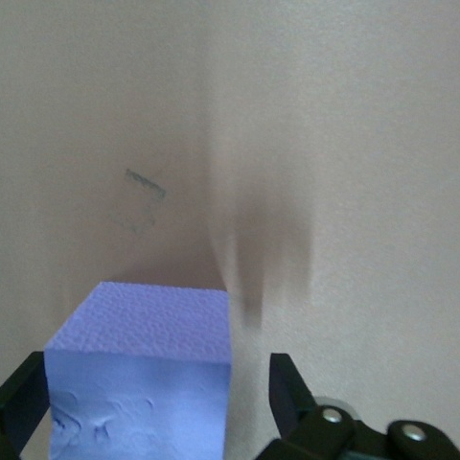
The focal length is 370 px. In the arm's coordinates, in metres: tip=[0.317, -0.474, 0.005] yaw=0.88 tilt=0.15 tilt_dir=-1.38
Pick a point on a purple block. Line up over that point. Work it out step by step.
Purple block: pixel (137, 363)
Going straight down, the gripper lands at: (160, 374)
Error right in the picture ≈ 0.001 m
Error up in the picture ≈ 0.033 m
Picture right, in the arm's axes = (cos(yaw), sin(yaw)) = (cos(0.88), sin(0.88)) = (0.637, 0.771)
Picture up, in the arm's axes = (-sin(yaw), cos(yaw)) = (-0.771, 0.637)
Move = error right × picture right + error up × picture up = 0.001 × (0.637, 0.771) + 0.033 × (-0.771, 0.637) = (-0.025, 0.022) m
Goal = tip + move = (0.317, -0.474) + (-0.025, 0.022) = (0.292, -0.452) m
Length of the move = √((-0.025)² + 0.022²) = 0.033 m
Lined up before the move (within 0.02 m)? 0.033 ≥ 0.02, so no
